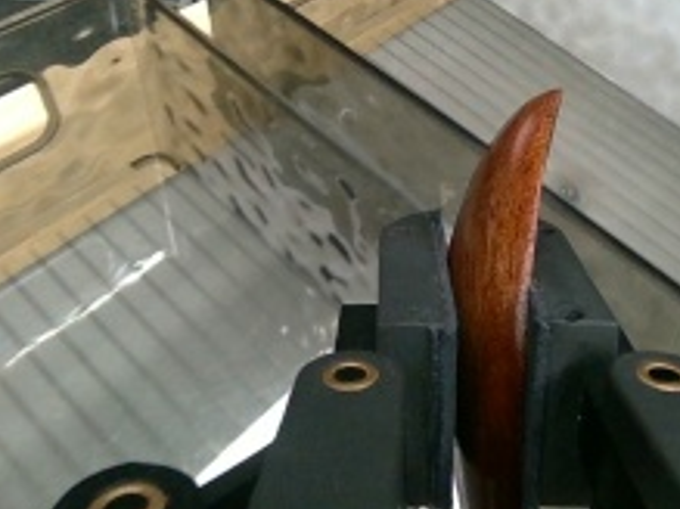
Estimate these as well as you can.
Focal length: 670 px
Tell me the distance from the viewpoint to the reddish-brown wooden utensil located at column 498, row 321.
0.081 meters, roughly.
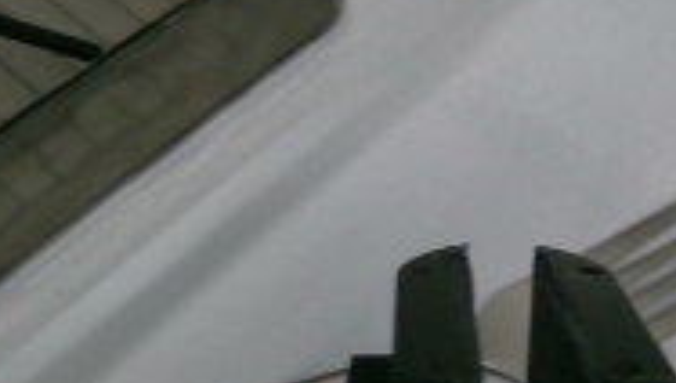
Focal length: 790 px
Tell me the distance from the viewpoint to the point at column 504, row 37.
0.190 meters, roughly.
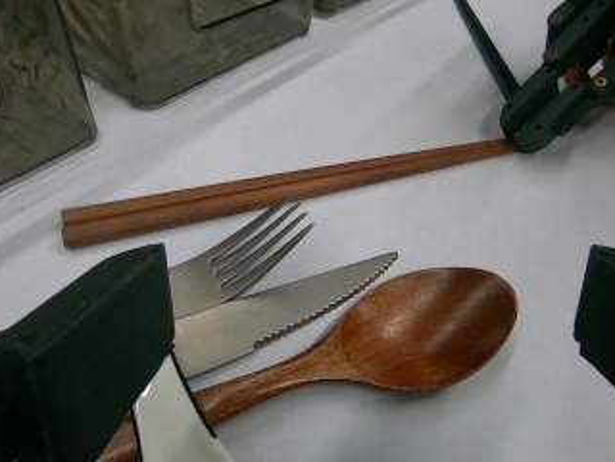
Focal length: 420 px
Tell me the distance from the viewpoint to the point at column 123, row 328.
0.070 meters, roughly.
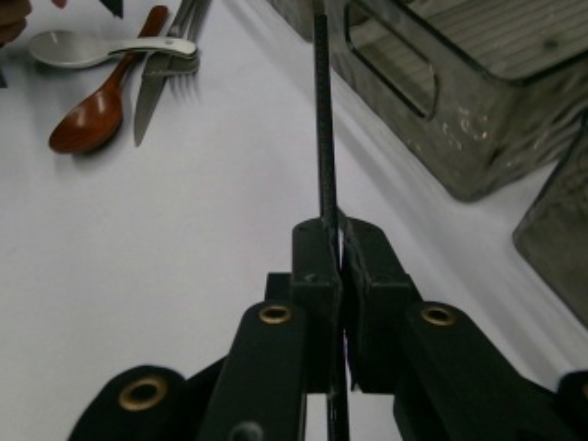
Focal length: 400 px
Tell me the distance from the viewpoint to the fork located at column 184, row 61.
0.305 meters, roughly.
